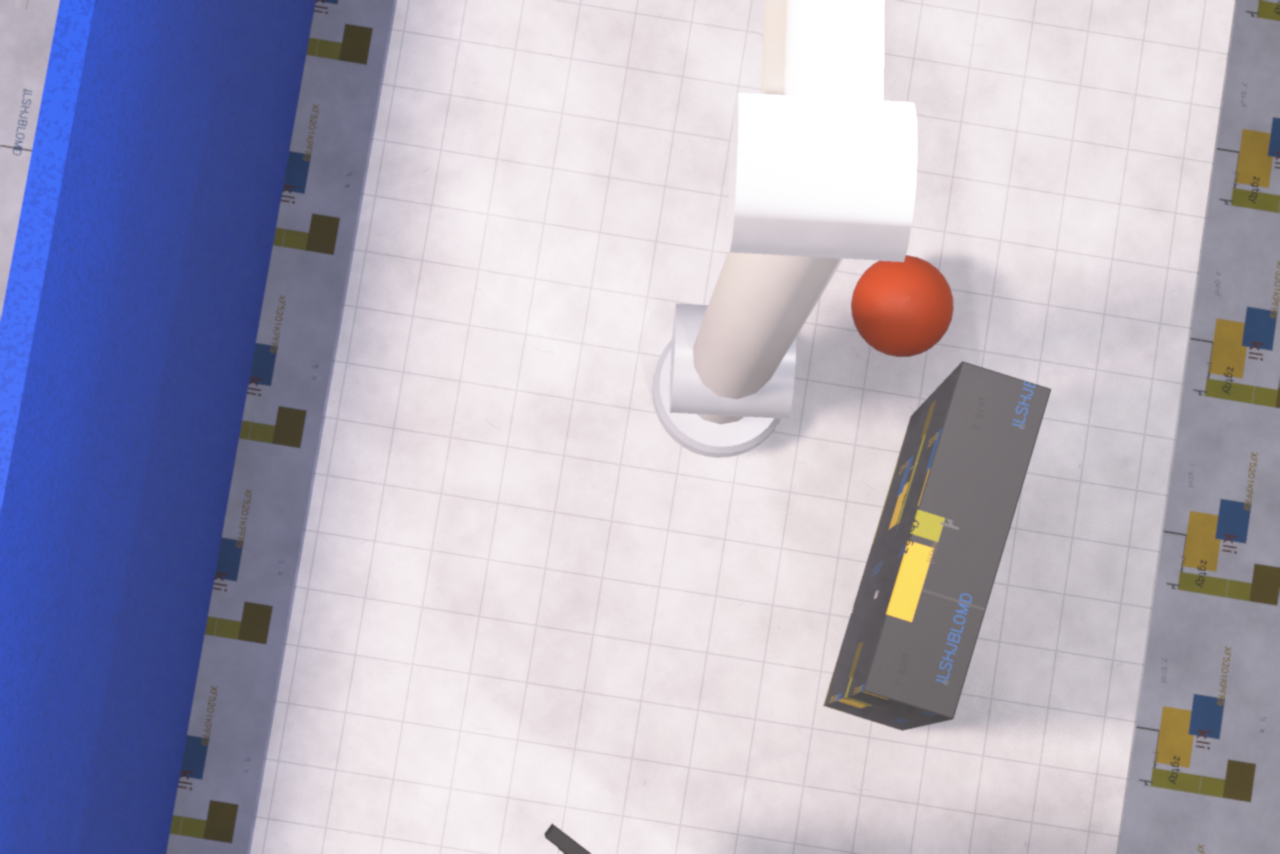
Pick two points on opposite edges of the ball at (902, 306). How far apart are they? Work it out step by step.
Real size ≈ 6.6 cm
Opposite edges: (852, 317), (952, 296)
Apparent size = sqrt((952 - 852)^2 + (317 - 296)^2) = 102 px
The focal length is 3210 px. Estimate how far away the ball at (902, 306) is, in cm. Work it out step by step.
Depth = focal length * real size / apparent size = 3210 * 6.6 / 102 = 207.7 cm
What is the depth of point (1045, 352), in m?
2.130
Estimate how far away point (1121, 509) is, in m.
2.119
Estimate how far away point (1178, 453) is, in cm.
299.6
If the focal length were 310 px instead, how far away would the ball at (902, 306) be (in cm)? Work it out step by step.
Depth = focal length * real size / apparent size = 310 * 6.6 / 102 = 20.1 cm
